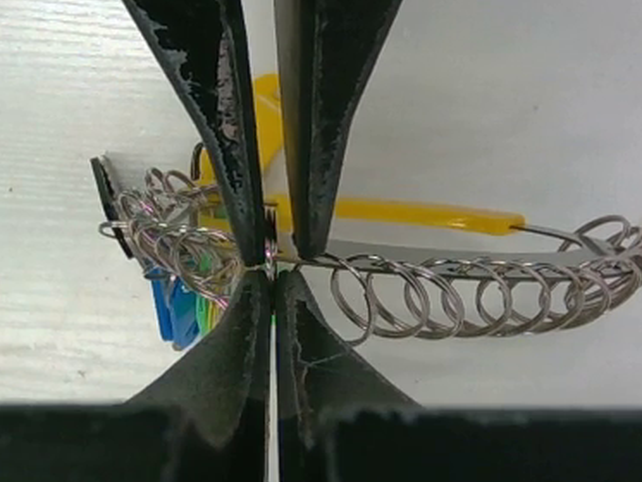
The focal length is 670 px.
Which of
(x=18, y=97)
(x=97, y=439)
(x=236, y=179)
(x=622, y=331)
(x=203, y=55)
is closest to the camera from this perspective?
(x=97, y=439)

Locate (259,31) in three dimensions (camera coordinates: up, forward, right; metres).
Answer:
(0.077, 0.242, -0.023)

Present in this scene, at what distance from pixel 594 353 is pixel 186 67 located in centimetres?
21.3

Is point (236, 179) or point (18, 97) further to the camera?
point (18, 97)

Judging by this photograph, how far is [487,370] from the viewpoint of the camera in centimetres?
25.5

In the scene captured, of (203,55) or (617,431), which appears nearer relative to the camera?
(617,431)

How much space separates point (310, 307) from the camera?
0.119 metres

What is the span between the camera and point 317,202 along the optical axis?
4.88 inches

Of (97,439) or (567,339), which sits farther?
(567,339)

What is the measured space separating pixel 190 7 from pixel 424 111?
17.1 centimetres

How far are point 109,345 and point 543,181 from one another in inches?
6.72

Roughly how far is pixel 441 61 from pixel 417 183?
0.046m

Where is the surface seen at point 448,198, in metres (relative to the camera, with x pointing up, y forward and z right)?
(0.016, 0.250, 0.047)

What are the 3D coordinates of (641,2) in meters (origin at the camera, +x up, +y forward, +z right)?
(0.089, 0.252, 0.119)

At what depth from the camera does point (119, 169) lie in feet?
0.790

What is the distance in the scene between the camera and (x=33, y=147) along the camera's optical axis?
0.238 m

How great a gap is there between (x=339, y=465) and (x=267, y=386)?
0.053 meters

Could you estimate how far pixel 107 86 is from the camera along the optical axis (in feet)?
0.783

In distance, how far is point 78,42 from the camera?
0.237 metres

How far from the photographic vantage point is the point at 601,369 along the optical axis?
0.846ft

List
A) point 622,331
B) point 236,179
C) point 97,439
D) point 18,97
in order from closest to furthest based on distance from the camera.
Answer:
point 97,439 < point 236,179 < point 18,97 < point 622,331

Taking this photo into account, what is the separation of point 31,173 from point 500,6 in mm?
183

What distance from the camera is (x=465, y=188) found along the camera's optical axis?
25.0 cm
